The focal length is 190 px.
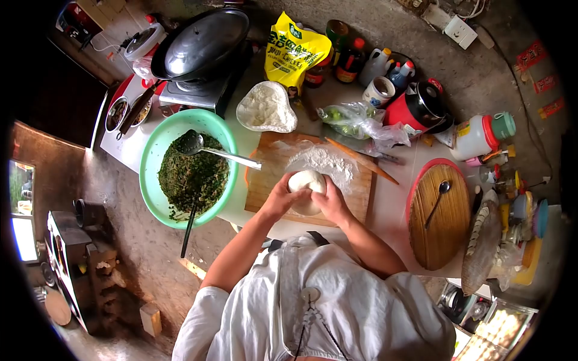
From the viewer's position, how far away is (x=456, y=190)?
1.563 ft

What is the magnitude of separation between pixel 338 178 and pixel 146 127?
2.795 ft

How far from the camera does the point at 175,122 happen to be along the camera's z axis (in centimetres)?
51.2

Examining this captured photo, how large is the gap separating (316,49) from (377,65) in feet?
0.836

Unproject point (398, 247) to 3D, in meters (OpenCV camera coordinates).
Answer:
(0.405, 0.274, 0.584)

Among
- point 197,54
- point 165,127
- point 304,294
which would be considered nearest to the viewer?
point 304,294

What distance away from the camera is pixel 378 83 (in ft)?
1.932

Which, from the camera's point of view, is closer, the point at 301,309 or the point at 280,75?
the point at 301,309

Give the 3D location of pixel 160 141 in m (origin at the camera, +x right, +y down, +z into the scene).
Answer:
(-0.466, -0.122, 0.523)

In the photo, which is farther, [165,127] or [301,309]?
[165,127]

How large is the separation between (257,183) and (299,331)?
18.32 inches

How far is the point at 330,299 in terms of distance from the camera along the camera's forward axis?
204 mm

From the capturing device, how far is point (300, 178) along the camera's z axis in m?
0.413

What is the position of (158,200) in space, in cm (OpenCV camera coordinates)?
(-45.3, 8.3, 49.6)

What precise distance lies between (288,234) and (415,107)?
568 millimetres

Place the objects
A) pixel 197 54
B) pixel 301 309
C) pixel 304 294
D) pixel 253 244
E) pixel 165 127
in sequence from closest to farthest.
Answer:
pixel 301 309, pixel 304 294, pixel 253 244, pixel 197 54, pixel 165 127

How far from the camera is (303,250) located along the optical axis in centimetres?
36.0

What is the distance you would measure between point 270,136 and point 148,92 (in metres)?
0.423

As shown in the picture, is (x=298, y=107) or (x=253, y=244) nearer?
(x=253, y=244)

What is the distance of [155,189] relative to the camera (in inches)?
20.12

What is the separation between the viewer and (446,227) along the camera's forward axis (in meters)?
0.453

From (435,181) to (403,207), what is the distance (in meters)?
0.163

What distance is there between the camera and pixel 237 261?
32.1 cm
